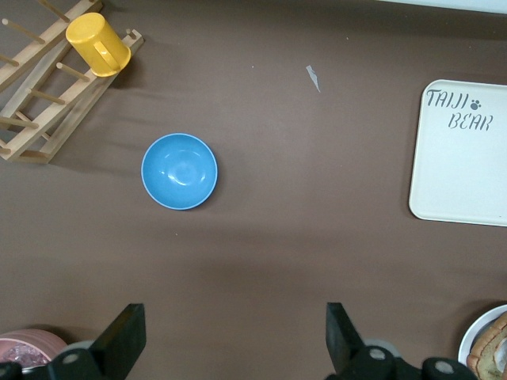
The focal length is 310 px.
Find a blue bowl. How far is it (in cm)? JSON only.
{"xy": [178, 166], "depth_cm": 57.2}
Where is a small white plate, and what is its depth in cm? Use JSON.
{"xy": [486, 320], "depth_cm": 58.3}
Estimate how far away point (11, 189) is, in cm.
59.6
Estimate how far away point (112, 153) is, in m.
0.589
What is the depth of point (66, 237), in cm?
60.2
